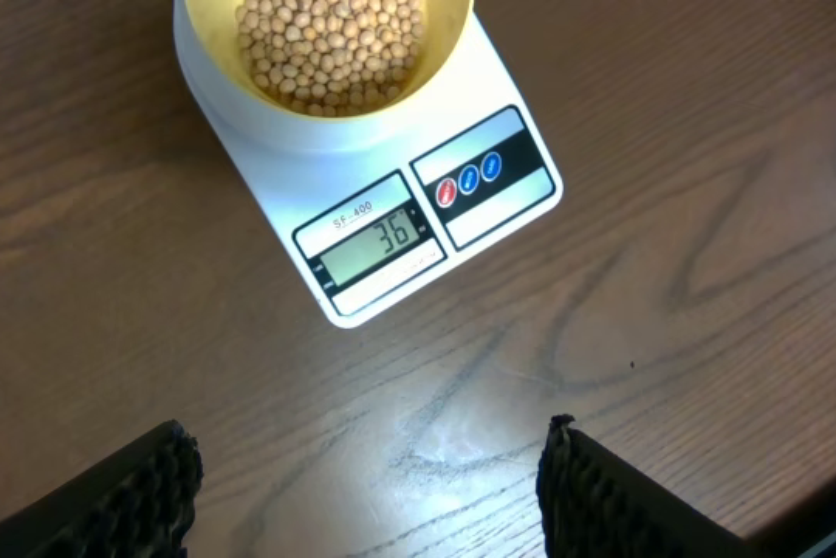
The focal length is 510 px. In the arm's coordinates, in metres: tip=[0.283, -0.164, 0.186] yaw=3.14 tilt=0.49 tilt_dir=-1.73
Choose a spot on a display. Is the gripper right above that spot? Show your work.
Display: pixel (389, 234)
Spot straight below the gripper: (343, 347)
Gap right in the picture ≈ 0.023 m
Gap up in the picture ≈ 0.063 m
Picture right, in the arm's axes = (cos(yaw), sin(yaw)) = (cos(3.14), sin(3.14)) = (-1.000, 0.002)
Picture up, in the arm's axes = (-sin(yaw), cos(yaw)) = (-0.002, -1.000)
Move = gap right × picture right + gap up × picture up = 0.023 × (-1.000, 0.002) + 0.063 × (-0.002, -1.000) = (-0.023, -0.063) m
New position = tip + move = (0.283, -0.164) + (-0.023, -0.063) = (0.260, -0.227) m
Length of the move = √((-0.023)² + (-0.063)²) = 0.067 m
Lined up (within 0.02 m)? 0.067 ≥ 0.02, so no
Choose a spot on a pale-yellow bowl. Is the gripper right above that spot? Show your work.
Pale-yellow bowl: pixel (223, 31)
Spot straight below the gripper: (343, 347)
Gap right in the picture ≈ -0.057 m
Gap up in the picture ≈ 0.148 m
Picture right, in the arm's axes = (cos(yaw), sin(yaw)) = (cos(3.14), sin(3.14)) = (-1.000, 0.002)
Picture up, in the arm's axes = (-sin(yaw), cos(yaw)) = (-0.002, -1.000)
Move = gap right × picture right + gap up × picture up = -0.057 × (-1.000, 0.002) + 0.148 × (-0.002, -1.000) = (0.057, -0.148) m
New position = tip + move = (0.283, -0.164) + (0.057, -0.148) = (0.340, -0.312) m
Length of the move = √(0.057² + (-0.148)²) = 0.159 m
Lined up (within 0.02 m)? 0.159 ≥ 0.02, so no
